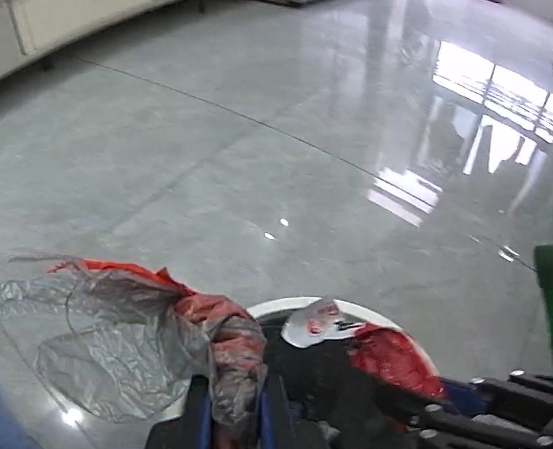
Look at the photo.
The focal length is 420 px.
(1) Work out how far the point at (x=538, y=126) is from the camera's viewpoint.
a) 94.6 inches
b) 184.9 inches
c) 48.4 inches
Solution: c) 48.4 inches
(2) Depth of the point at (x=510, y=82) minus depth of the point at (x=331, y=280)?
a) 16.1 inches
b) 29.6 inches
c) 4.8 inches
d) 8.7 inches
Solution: b) 29.6 inches
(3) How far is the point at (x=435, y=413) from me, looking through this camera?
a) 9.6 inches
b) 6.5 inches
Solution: b) 6.5 inches
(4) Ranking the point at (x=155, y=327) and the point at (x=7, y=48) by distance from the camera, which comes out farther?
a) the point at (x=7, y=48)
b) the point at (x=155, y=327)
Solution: a) the point at (x=7, y=48)
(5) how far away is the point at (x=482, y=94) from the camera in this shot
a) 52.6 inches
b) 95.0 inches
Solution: a) 52.6 inches
